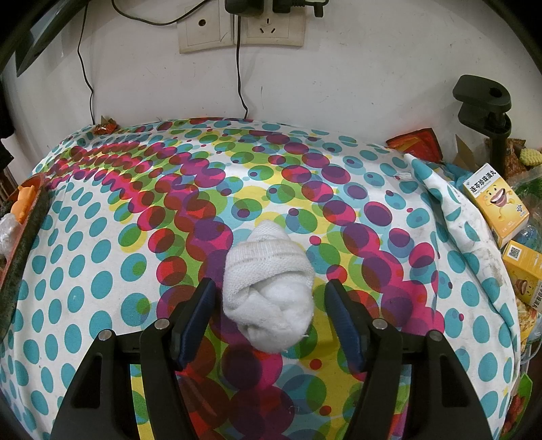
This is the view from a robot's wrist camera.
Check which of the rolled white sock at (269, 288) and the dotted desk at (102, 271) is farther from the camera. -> The dotted desk
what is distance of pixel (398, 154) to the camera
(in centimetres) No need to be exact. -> Approx. 23 centimeters
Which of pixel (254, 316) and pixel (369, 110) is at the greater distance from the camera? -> Pixel (369, 110)
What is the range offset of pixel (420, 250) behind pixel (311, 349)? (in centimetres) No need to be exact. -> Approx. 3 centimeters
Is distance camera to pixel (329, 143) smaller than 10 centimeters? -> No
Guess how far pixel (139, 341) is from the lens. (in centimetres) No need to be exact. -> Approx. 6 centimeters
